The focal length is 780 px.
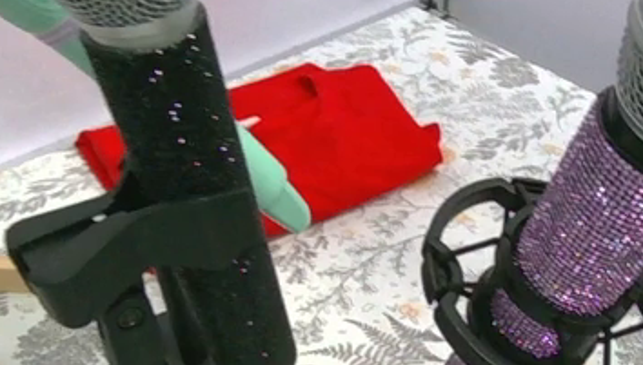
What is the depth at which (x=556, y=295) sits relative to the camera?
0.242 meters

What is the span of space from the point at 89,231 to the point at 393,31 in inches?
26.28

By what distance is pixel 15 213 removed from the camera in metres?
0.660

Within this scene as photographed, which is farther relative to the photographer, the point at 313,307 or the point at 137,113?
the point at 313,307

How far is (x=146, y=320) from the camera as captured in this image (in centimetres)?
31.5

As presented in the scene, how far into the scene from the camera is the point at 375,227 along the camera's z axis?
24.78 inches

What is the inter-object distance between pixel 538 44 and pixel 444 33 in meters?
0.119

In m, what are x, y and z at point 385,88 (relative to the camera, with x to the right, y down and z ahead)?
(0.062, -0.086, 0.736)

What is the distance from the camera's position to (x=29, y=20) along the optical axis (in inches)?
14.01

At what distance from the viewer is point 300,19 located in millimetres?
895

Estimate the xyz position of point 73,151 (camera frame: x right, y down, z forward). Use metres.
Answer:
(-0.208, -0.024, 0.725)

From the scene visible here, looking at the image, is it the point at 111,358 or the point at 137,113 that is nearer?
the point at 137,113

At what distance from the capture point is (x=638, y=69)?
18.6 centimetres

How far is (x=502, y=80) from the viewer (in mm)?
815

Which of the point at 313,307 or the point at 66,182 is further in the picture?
the point at 66,182

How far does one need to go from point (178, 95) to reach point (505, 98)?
57.4 centimetres

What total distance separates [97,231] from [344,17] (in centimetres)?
69.4

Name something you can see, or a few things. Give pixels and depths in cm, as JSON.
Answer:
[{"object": "black microphone", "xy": [189, 160], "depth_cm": 28.0}, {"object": "glittery purple microphone", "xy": [602, 215], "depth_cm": 21.7}]
